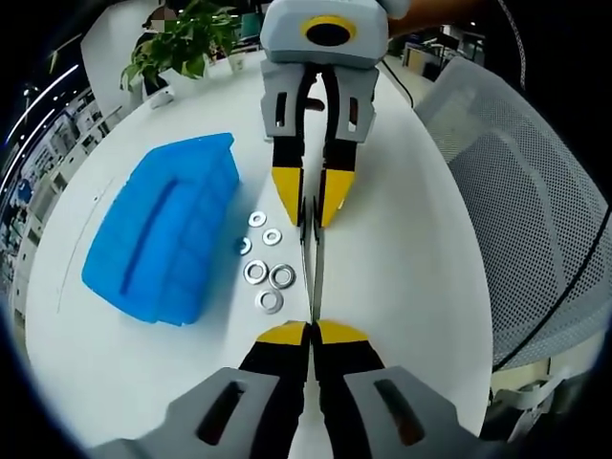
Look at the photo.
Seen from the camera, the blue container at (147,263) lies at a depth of 5.8 inches.
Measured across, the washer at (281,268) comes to 0.7 inches.
